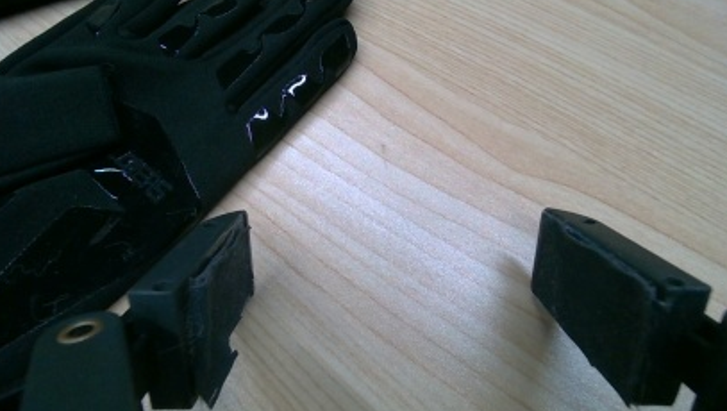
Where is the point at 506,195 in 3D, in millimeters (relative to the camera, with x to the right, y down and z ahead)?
(44, -3, 119)

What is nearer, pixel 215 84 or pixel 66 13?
pixel 215 84

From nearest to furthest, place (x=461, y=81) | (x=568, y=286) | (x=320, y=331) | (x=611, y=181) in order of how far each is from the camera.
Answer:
(x=568, y=286), (x=320, y=331), (x=611, y=181), (x=461, y=81)

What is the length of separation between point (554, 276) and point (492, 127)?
0.065 m

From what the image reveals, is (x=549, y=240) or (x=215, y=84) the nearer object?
(x=549, y=240)

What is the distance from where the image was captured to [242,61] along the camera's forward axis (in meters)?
0.130

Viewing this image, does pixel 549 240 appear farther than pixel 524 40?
No

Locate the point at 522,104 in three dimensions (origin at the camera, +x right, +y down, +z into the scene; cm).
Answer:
(5.6, -3.6, 13.8)

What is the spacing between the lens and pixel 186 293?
0.061 meters

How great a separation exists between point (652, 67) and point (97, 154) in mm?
195

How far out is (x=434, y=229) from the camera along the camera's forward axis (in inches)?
4.46

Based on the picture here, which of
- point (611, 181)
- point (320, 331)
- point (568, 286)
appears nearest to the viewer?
point (568, 286)

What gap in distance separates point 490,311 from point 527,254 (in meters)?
0.021

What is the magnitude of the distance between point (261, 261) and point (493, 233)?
67mm

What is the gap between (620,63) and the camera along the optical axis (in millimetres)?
149

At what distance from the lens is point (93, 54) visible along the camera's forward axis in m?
0.125

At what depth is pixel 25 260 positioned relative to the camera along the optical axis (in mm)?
97

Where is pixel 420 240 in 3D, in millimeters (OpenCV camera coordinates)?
(16, 10, 112)

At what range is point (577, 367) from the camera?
0.312 ft

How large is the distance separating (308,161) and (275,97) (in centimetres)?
2.4

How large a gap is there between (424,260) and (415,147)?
39 mm

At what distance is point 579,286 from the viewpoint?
2.95 inches

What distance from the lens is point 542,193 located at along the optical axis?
0.120 m
